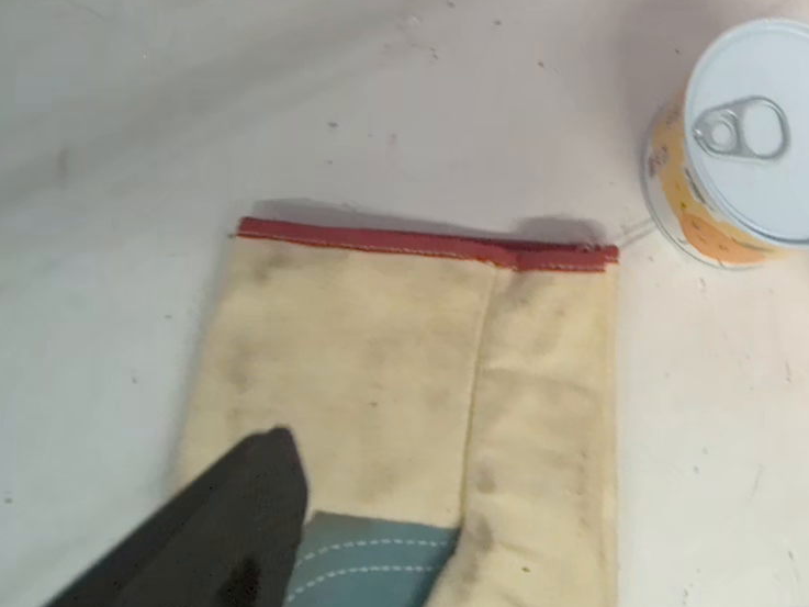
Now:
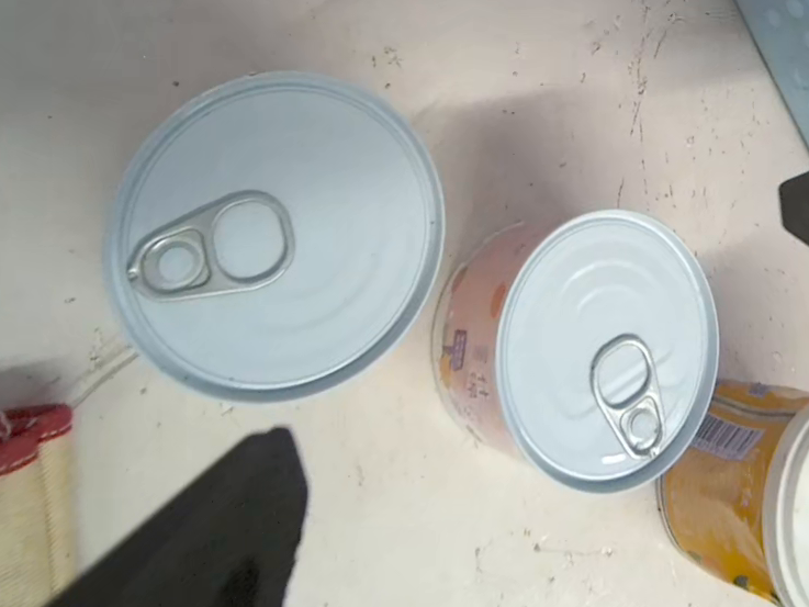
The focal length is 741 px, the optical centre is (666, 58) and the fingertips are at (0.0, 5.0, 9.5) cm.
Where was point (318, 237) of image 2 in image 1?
[805, 139]
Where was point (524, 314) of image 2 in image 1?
out of view
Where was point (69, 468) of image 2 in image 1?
[615, 290]
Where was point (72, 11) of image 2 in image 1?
out of view
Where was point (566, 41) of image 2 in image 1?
out of view
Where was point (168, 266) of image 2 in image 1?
[716, 134]
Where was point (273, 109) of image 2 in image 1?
[778, 45]
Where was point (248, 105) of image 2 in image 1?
[762, 41]
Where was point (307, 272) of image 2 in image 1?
[798, 161]
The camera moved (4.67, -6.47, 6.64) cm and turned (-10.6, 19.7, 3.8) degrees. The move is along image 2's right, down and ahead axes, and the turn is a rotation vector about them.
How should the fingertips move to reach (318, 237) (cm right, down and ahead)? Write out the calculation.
Same point in image 1: (805, 139)
Lens distortion: small
With the camera's turn undone = (805, 139) rotated by (10.6, -19.7, -3.8) degrees = (547, -1)
Parallax in y = -1 - 237 = -238 px
Pixels from centre = -1 - 58 = -59 px
Depth = (focal length * move down - pixels from centre * move ahead) / parallax = (741 * (-6.47) - (-59) * 6.64) / (-238) = (-4794.27 - (-391.76)) / (-238) = -4402.51 / (-238) = 18.5 cm
Right of the camera: about -8.7 cm
Down from the camera: about 4.2 cm
From the fingertips = (right, down, depth) - fingertips = (-8.7, 4.2, 18.5) - (0.0, 5.0, 9.5) = (-8.7, -0.8, 9.0) cm
Would the fingertips close on that exact spot? no
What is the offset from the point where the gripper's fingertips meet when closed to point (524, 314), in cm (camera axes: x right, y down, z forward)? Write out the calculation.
Same point in image 1: out of view, so can't triangulate
Depth by eye: about 21.2 cm
Right of the camera: about -4.1 cm
Down from the camera: about 6.8 cm
From the fingertips = (right, down, depth) - fingertips = (-4.1, 6.8, 21.2) - (0.0, 5.0, 9.5) = (-4.1, 1.8, 11.7) cm
Would the fingertips close on that exact spot? no
